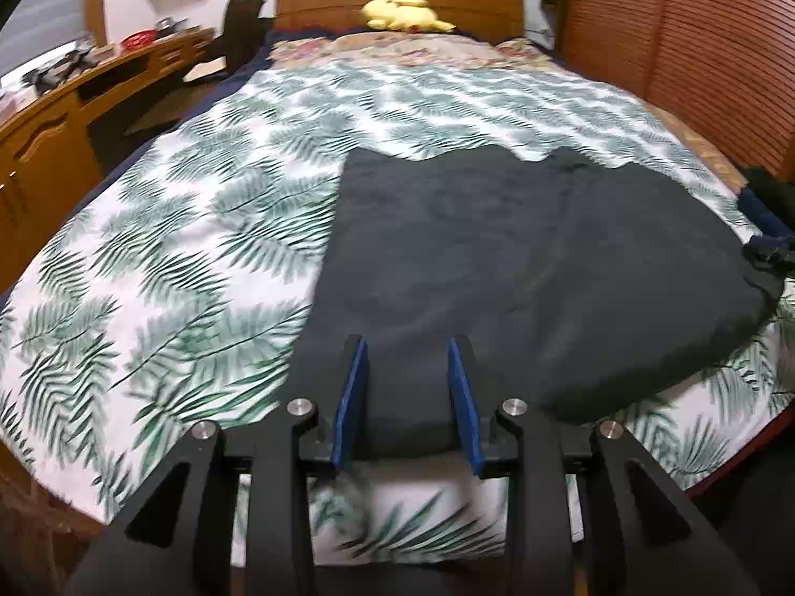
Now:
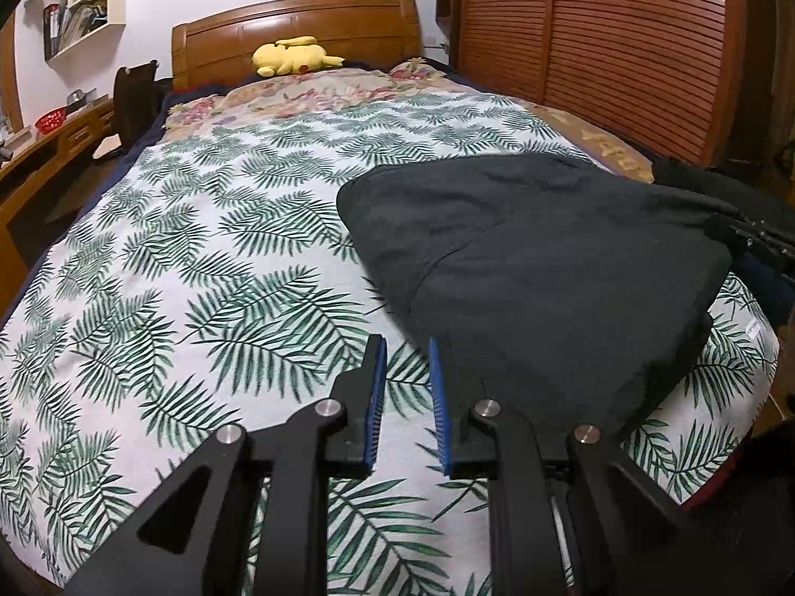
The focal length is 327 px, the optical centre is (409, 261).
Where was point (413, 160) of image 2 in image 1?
[553, 122]
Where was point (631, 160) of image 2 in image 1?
[723, 166]
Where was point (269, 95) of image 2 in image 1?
[381, 46]
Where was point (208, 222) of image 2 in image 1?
[373, 131]
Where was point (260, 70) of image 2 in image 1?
[371, 22]
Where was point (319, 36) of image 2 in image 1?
[430, 1]
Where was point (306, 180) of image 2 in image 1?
[463, 117]
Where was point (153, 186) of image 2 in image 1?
[285, 97]
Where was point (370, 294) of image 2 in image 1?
hidden
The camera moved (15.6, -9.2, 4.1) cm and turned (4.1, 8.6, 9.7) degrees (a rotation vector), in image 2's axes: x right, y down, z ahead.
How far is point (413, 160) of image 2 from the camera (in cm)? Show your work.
Match in image 1: (553, 122)
Lens distortion: too large to triangulate
Depth by eye ≈ 62.0 cm
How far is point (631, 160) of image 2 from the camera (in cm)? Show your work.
Match in image 1: (723, 166)
Lens distortion: too large to triangulate
Depth by eye ≈ 58.1 cm
